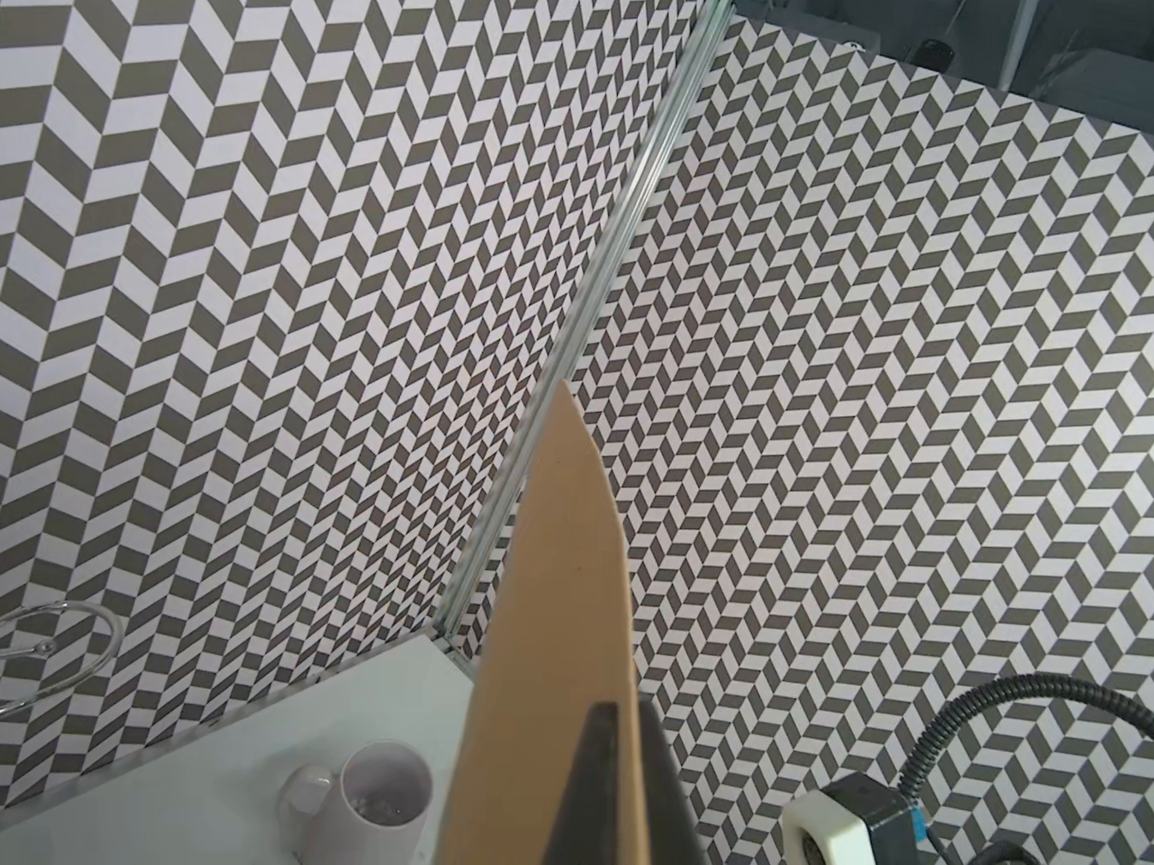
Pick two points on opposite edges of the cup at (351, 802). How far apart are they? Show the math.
Real size ≈ 14.1 cm
Edges: (279, 802), (429, 802)
Size in pixels = 429 − 279 = 150 px
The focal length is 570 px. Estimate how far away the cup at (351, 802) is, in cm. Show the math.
Depth = focal length × real size ÷ size in pixels = 570 × 14.1 ÷ 150 = 53.6 cm
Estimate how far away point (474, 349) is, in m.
0.694
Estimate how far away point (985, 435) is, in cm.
62.3
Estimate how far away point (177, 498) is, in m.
0.476
